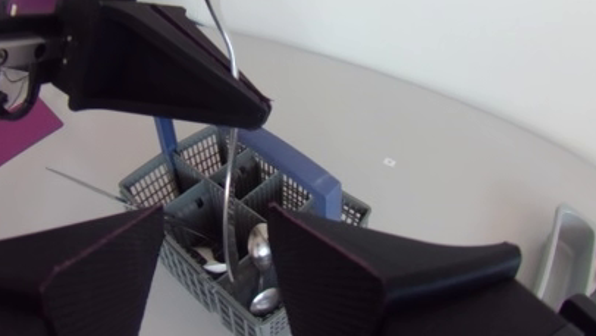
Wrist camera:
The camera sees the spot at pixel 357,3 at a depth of 68 cm.
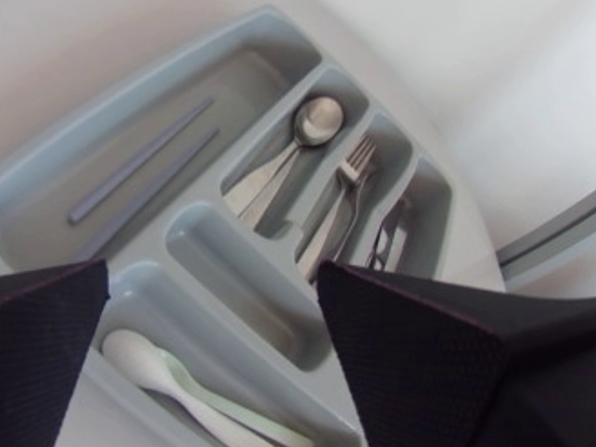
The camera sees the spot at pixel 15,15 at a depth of 25 cm.
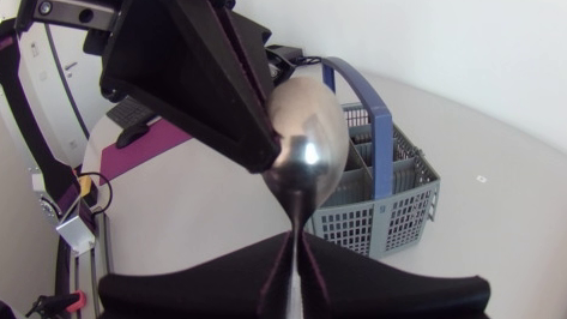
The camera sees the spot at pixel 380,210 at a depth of 26 cm.
